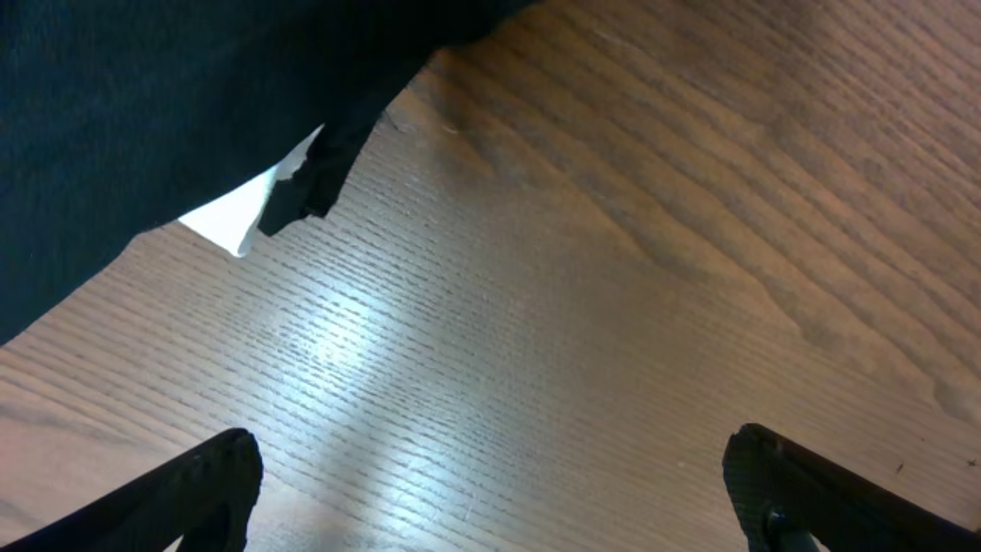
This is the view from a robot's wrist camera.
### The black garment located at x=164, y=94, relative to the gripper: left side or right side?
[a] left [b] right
a

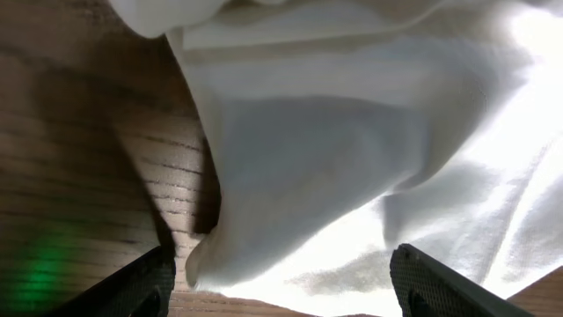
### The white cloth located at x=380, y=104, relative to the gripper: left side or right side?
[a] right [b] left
a

